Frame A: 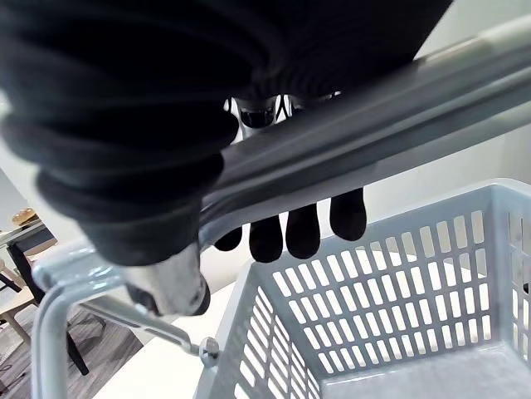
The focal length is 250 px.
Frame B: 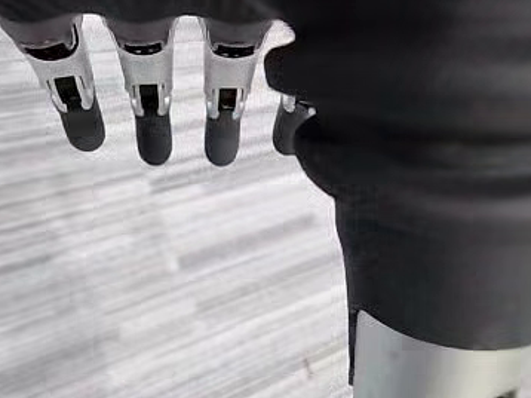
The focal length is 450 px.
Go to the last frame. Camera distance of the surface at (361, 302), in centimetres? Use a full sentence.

The depth of the surface at (361, 302) is 7.8 cm.

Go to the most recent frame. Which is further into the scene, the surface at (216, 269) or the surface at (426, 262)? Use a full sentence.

Between the surface at (216, 269) and the surface at (426, 262), the more distant from the lens is the surface at (216, 269).

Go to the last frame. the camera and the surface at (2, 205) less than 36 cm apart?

No

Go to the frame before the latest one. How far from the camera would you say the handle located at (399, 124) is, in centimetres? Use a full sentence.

The camera is separated from the handle located at (399, 124) by 7.5 cm.

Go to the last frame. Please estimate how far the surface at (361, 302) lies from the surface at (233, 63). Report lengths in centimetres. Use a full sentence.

A string stretched from the surface at (361, 302) to the surface at (233, 63) would measure 10.0 cm.

